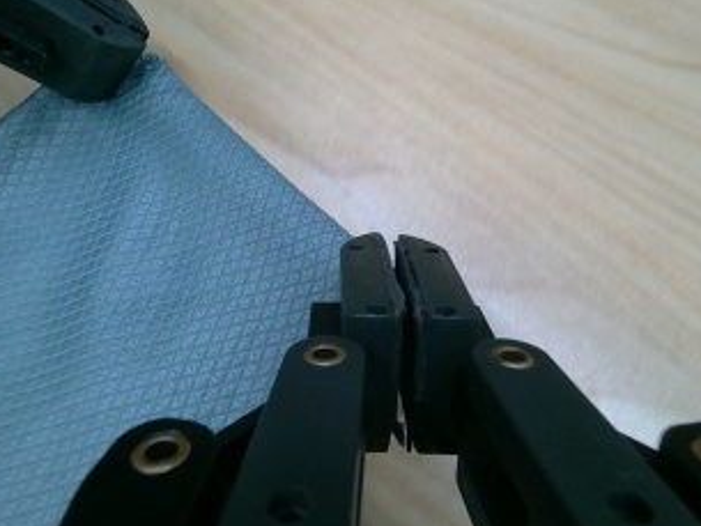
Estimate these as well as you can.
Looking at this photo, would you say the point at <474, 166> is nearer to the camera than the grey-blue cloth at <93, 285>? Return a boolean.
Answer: False
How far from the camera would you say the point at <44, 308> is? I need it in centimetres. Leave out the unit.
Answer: 10
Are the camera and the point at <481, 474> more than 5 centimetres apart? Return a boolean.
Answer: True
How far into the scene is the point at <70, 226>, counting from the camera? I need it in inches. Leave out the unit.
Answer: 5
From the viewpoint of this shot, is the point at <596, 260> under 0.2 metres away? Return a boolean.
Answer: True
